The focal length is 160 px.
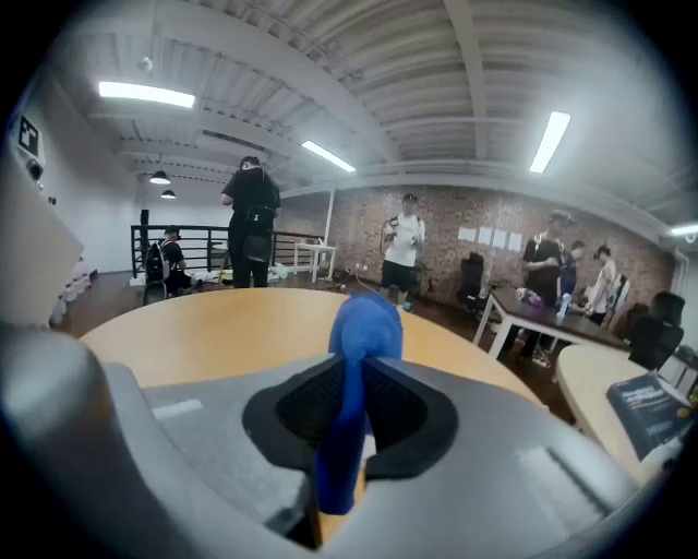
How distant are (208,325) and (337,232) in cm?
416.4

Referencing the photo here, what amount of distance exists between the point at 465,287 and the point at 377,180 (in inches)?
113.13

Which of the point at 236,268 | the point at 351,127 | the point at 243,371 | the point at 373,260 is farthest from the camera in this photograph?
the point at 373,260

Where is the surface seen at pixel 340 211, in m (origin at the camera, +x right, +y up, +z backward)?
(-0.381, 1.734, -4.140)

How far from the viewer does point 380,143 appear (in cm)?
225.2

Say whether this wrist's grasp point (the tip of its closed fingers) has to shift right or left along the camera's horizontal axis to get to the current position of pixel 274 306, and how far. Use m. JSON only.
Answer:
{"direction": "left", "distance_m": 0.242}

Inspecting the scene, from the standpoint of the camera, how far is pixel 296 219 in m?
5.213

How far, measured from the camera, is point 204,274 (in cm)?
234.7

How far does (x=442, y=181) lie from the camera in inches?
103.51

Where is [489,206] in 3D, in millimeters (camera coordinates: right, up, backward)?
(2313, 1215, -2250)

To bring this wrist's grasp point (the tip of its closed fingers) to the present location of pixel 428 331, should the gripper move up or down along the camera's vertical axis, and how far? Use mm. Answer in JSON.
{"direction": "down", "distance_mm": 112}

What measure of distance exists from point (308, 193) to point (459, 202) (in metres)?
4.277

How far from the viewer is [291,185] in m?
4.807

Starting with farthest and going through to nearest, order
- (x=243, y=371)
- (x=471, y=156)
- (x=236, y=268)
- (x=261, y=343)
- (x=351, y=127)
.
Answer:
(x=471, y=156) > (x=351, y=127) > (x=236, y=268) > (x=261, y=343) > (x=243, y=371)

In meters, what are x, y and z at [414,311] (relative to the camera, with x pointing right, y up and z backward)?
(0.966, -0.561, -2.545)

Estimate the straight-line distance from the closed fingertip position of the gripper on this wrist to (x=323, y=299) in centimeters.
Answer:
49.5

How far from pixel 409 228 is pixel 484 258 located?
1.645 meters

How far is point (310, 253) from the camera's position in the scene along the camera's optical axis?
4427mm

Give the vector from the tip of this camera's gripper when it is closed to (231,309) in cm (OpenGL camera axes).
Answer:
(-34.0, -3.8, -28.7)

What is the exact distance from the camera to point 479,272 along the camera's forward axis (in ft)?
7.250

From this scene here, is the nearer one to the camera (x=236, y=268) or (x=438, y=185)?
(x=236, y=268)

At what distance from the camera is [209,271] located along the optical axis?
98.85 inches

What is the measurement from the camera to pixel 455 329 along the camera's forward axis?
2.050m

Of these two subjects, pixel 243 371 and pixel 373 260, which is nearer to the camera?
pixel 243 371

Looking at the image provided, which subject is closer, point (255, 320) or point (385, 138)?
point (255, 320)

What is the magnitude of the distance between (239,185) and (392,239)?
1.719 meters

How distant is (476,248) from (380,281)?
2.039m
